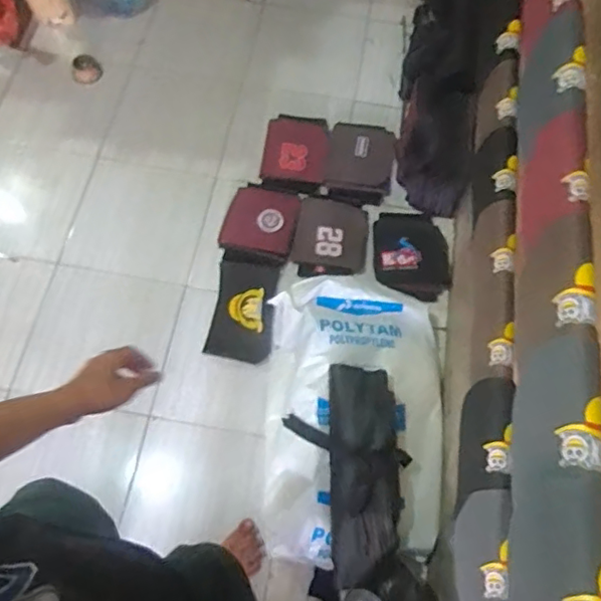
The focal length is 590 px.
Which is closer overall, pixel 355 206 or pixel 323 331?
pixel 323 331

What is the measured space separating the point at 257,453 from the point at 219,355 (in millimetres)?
313

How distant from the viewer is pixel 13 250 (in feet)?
6.575

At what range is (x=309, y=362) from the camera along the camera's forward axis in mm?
1547

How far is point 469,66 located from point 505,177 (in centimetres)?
93.4

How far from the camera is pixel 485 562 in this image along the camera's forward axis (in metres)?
0.770

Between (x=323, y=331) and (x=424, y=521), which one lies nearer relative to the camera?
(x=424, y=521)

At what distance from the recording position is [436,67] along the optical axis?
6.376 ft

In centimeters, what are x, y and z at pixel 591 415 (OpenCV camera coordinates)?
(28.2, 11.2, 56.8)

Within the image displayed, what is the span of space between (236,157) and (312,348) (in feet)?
2.523

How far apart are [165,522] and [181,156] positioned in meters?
1.169

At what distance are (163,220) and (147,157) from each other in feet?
0.806

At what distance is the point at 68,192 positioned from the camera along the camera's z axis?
2090 millimetres

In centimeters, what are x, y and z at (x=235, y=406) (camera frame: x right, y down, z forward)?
(-18.4, 30.1, 165.9)

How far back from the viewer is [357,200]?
189.0cm

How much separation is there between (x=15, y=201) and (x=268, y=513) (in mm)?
1459

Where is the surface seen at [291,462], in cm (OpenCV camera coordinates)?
(-2.2, 42.3, 152.5)

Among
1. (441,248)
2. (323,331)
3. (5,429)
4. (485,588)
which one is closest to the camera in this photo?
(5,429)

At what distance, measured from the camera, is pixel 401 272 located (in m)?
1.788

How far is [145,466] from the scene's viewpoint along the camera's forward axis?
5.273 feet

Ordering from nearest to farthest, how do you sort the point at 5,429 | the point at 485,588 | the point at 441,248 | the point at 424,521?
the point at 5,429
the point at 485,588
the point at 424,521
the point at 441,248

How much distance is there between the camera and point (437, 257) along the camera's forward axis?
1.816 metres
